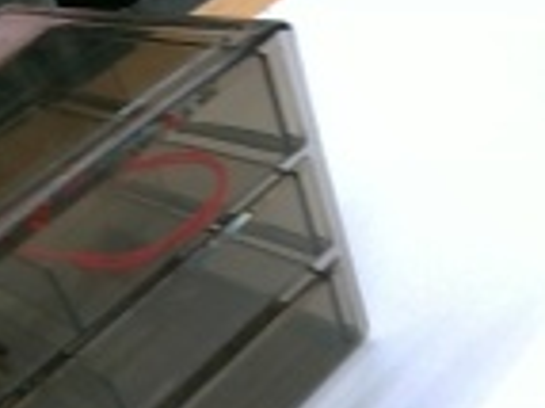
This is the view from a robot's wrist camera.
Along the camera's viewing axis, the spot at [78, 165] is 172 mm out.
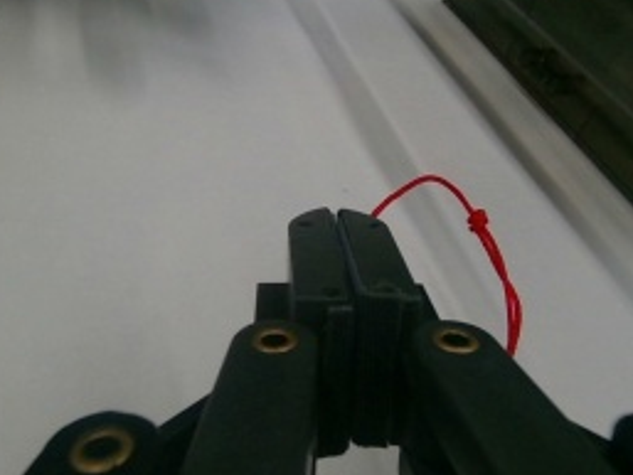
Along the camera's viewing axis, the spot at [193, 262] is 190 mm out.
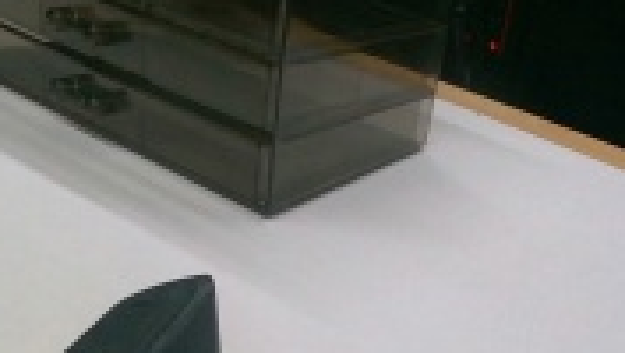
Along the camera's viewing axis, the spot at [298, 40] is 319 mm out.
